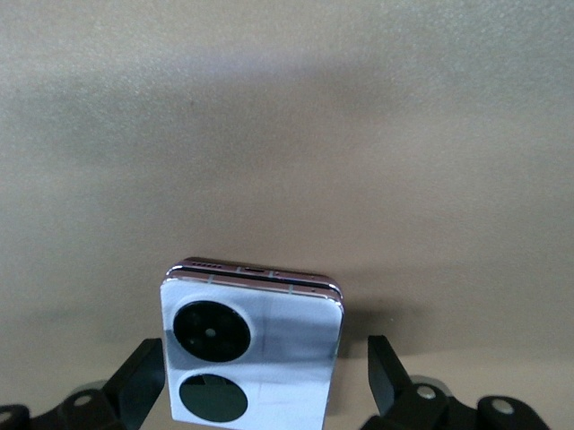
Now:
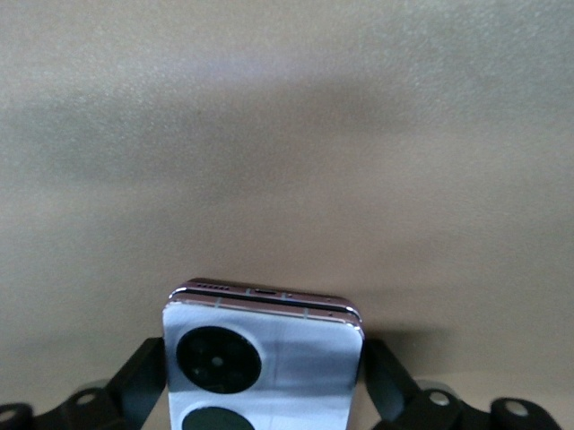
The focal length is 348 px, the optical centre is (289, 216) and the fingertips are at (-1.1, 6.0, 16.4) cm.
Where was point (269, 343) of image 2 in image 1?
[257, 316]
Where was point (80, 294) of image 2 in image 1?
[84, 271]
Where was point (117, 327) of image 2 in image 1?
[118, 302]
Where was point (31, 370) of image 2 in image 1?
[41, 341]
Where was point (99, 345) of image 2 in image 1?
[102, 319]
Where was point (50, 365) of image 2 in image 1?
[58, 337]
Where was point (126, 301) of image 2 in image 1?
[126, 278]
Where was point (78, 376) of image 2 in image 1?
[84, 348]
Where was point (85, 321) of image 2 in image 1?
[89, 296]
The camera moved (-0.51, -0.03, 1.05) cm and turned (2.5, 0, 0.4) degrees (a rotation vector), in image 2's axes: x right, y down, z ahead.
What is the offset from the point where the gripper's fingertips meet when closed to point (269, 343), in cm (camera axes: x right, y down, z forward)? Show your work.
Same point in image 1: (257, 316)
Lens distortion: small
With the camera's turn undone = (257, 316) rotated by (-2.5, 0, -0.4) degrees = (257, 333)
Parallax in x = 257 - 269 = -12 px
Pixels from centre = 257 - 289 = -32 px
Depth = (focal length * move right - pixels from centre * move ahead) / parallax = (348 * (-0.51) - (-32) * 1.05) / (-12) = (-177.48 - (-33.6)) / (-12) = -143.88 / (-12) = 12.0 cm
Right of the camera = (x - centre x) * depth / focal length = (269 - 289) * 12.0 / 348 = -0.7 cm
Down from the camera = (y - centre y) * depth / focal length = (343 - 216) * 12.0 / 348 = 4.4 cm
From the fingertips = (right, down, depth) - fingertips = (-0.7, 4.4, 12.0) - (-1.1, 6.0, 16.4) = (0.4, -1.6, -4.4) cm
Between the fingers? no
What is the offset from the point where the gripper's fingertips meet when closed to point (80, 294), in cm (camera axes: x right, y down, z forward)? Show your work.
Same point in image 1: (84, 271)
Lens distortion: small
With the camera's turn undone = (84, 271) rotated by (-2.5, 0, -0.4) degrees = (83, 288)
Parallax in y = 288 - 294 = -6 px, too small to triangulate
Depth by eye ≈ 14.7 cm
Right of the camera = (x - centre x) * depth / focal length = (80 - 289) * 14.7 / 348 = -8.8 cm
Down from the camera = (y - centre y) * depth / focal length = (294 - 216) * 14.7 / 348 = 3.3 cm
From the fingertips = (right, down, depth) - fingertips = (-8.8, 3.3, 14.7) - (-1.1, 6.0, 16.4) = (-7.7, -2.7, -1.7) cm
Between the fingers? no
